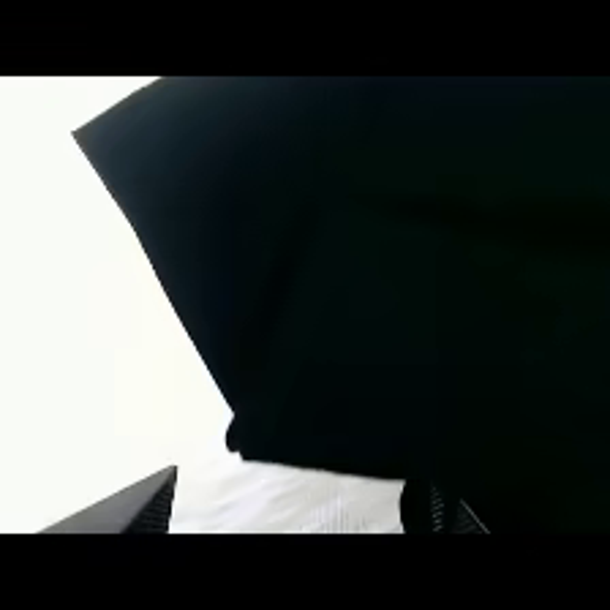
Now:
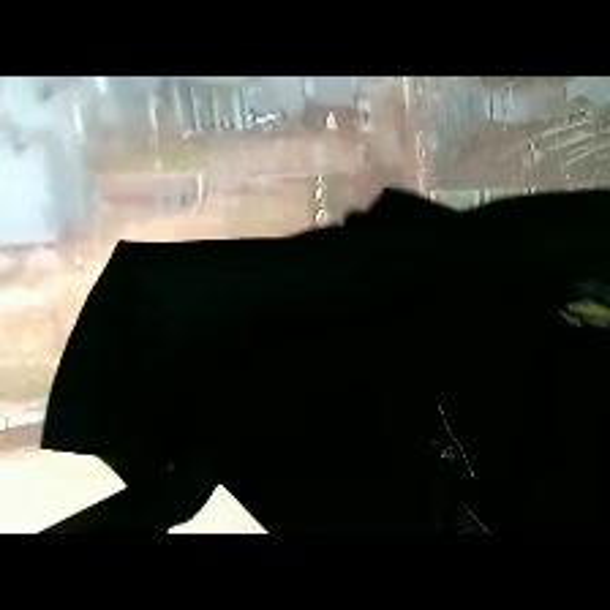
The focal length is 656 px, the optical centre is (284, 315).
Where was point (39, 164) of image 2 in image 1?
out of view
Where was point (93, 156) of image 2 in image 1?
out of view
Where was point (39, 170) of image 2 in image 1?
out of view
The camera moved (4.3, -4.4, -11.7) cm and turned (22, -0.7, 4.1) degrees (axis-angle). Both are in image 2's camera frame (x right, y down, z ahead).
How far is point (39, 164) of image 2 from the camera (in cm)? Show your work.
In image 1: out of view, so can't triangulate
Depth ≈ 25.5 cm
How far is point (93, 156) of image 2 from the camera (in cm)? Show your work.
In image 1: out of view, so can't triangulate
Depth ≈ 26.5 cm
